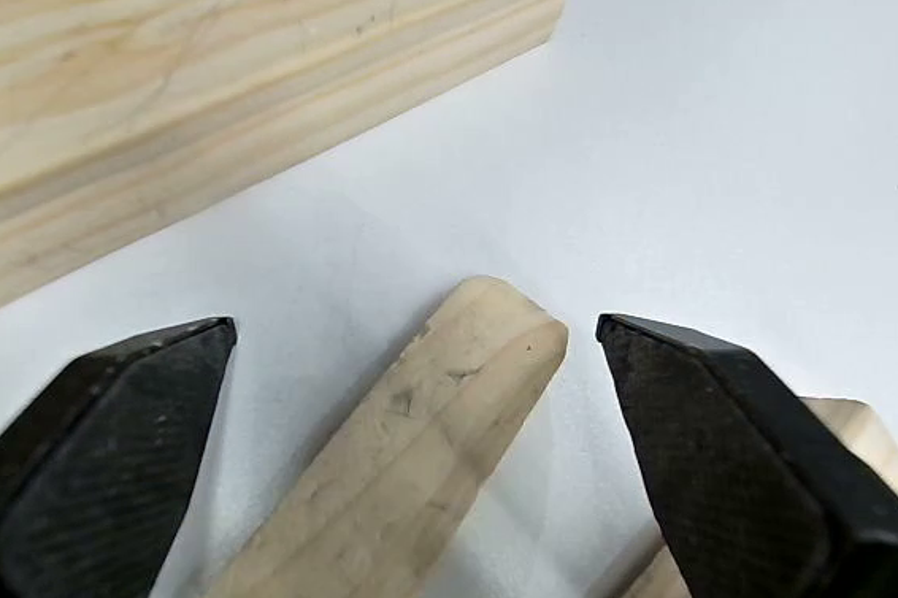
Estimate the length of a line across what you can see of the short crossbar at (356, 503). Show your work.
True size ≈ 2.8 cm
Edge pixels: (310, 466), (432, 565)
Size in the image = √((432 − 310)² + (565 − 466)²) = 157 px
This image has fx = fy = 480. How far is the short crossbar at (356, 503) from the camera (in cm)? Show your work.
Distance = focal length × true size ÷ size in the image = 480 × 2.8 ÷ 157 = 8.6 cm
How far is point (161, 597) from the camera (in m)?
0.082
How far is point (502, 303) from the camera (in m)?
0.098
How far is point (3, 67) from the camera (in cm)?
8.1
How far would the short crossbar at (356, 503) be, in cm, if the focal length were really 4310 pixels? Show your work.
Distance = focal length × true size ÷ size in the image = 4310 × 2.8 ÷ 157 = 76.9 cm
